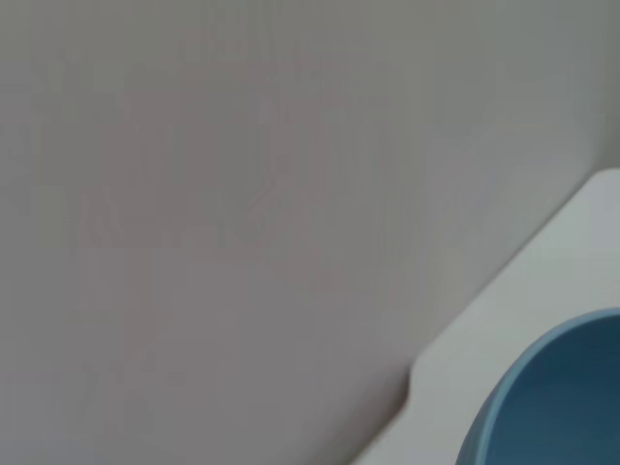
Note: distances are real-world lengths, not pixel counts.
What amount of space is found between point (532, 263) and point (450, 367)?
152 millimetres

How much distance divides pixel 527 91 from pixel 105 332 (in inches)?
15.88

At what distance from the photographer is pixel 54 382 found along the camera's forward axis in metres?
0.256

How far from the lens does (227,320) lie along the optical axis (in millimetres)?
319

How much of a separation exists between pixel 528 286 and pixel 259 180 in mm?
305

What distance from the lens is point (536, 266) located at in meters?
0.533

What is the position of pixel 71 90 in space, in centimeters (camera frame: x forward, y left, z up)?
(22.9, 8.9, 5.6)

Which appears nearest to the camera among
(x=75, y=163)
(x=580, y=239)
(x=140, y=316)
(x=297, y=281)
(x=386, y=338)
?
(x=75, y=163)

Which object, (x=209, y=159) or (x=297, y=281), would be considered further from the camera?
(x=297, y=281)

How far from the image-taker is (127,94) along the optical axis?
0.808 feet

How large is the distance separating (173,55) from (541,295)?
37.3cm

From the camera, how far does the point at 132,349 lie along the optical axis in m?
0.280

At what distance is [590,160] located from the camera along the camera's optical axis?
2.123 feet

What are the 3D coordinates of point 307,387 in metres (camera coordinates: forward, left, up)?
(0.386, -0.003, -0.100)

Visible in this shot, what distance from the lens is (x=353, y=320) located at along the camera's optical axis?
0.403 metres

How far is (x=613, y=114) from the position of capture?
2.171 ft

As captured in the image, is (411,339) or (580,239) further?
(580,239)

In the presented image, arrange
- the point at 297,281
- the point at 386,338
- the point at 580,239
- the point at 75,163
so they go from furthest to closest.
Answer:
the point at 580,239
the point at 386,338
the point at 297,281
the point at 75,163

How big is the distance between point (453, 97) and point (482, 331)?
186 millimetres

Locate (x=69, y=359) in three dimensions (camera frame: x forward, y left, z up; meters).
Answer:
(0.258, 0.102, -0.054)

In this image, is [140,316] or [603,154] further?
[603,154]

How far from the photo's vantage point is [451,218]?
466mm

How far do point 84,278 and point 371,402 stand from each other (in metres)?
0.264
